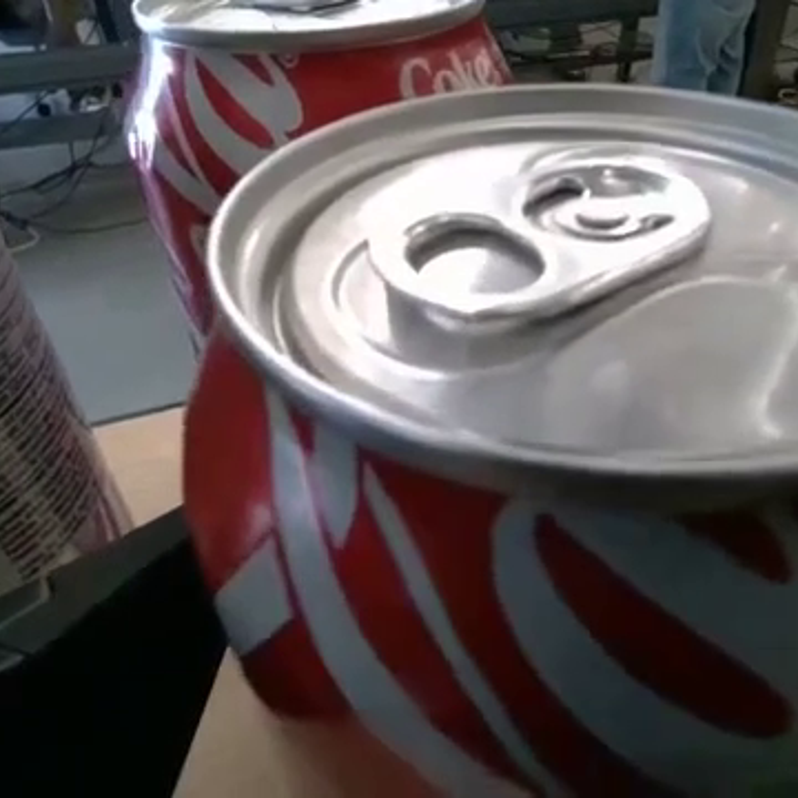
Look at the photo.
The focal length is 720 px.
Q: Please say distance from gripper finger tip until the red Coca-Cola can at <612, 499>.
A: 5.7 centimetres
